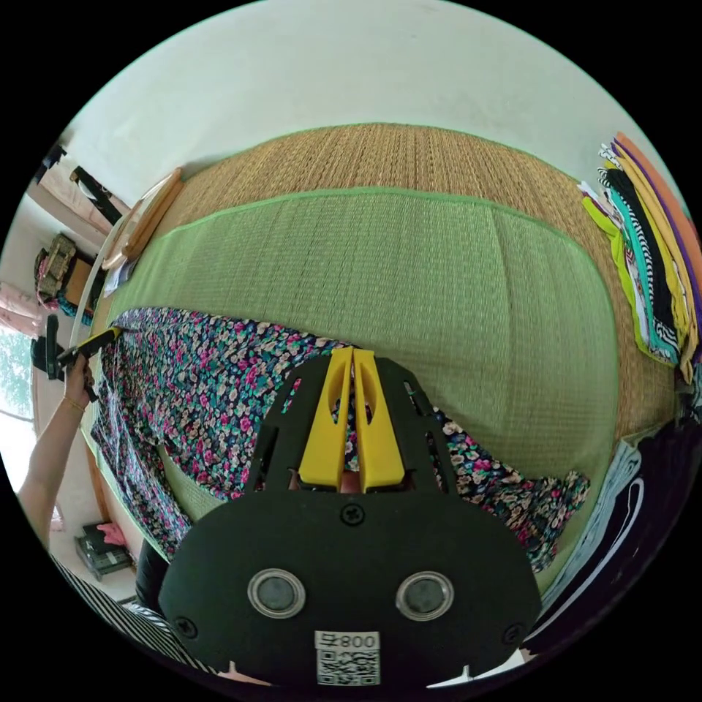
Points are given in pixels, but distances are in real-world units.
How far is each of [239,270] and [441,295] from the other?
0.201m

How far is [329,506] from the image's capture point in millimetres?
46

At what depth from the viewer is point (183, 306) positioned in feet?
0.663

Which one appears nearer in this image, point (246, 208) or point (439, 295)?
point (439, 295)

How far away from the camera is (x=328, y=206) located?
18.5 cm

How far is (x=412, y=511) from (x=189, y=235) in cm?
41.0

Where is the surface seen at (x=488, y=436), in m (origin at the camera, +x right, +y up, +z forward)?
(0.098, -0.057, 0.123)

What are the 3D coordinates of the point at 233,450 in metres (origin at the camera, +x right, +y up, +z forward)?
(-0.104, -0.082, 0.152)

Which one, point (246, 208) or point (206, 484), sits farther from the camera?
point (246, 208)

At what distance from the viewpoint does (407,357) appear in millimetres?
145

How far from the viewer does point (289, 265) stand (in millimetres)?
179

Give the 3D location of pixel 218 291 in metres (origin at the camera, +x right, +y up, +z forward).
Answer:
(-0.149, 0.072, 0.192)

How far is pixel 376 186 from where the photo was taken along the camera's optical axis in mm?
180

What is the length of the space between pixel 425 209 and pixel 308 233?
4.65 inches

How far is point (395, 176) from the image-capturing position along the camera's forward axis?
7.05 inches

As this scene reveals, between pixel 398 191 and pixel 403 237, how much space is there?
0.068 meters

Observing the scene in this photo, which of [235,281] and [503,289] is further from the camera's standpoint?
[235,281]

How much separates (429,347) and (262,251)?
191 millimetres

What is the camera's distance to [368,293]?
159 millimetres

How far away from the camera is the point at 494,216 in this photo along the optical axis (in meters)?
0.150

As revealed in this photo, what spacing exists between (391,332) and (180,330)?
0.236m
